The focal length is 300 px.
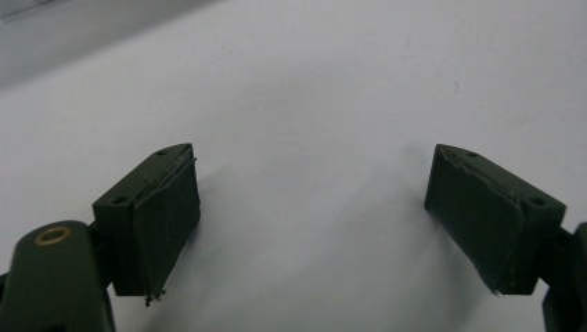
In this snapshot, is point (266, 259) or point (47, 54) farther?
point (47, 54)

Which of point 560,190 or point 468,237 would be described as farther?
point 560,190

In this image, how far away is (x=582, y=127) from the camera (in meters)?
0.12

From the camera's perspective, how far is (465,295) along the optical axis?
0.09m

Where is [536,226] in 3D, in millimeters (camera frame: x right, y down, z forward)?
(51, 13, 62)

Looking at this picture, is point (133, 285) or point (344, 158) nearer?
point (133, 285)

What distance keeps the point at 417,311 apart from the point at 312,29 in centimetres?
12.4

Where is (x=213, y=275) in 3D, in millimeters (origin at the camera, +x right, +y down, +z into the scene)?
(-25, 35, 94)

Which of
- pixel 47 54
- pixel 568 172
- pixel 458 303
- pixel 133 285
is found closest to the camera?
pixel 133 285

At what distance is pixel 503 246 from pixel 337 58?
0.324ft

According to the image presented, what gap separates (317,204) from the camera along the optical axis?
0.345 ft

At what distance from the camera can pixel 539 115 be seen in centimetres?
12.3

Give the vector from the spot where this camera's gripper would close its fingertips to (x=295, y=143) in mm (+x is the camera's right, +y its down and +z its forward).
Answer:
(-9, -11, 4)

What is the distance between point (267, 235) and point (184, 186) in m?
0.03

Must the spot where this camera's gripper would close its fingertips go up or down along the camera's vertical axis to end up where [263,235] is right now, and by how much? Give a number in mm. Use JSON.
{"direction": "down", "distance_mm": 21}

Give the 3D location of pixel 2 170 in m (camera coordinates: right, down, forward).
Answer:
(-0.106, 0.002, 0.108)

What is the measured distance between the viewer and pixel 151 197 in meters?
0.07

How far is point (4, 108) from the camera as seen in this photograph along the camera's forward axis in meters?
0.12

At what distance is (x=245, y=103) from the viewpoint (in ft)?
0.41

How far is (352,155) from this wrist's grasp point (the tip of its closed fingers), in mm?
14

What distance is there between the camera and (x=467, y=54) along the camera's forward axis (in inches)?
5.39

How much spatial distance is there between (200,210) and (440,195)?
7.8 cm

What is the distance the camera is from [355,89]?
0.13 meters

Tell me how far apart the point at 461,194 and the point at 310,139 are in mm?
56

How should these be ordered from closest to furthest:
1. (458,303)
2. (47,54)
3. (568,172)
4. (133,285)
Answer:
1. (133,285)
2. (458,303)
3. (568,172)
4. (47,54)

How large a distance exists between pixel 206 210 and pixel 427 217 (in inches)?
2.99

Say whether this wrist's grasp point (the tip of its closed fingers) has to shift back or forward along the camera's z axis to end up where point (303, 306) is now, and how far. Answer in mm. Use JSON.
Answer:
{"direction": "back", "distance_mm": 21}
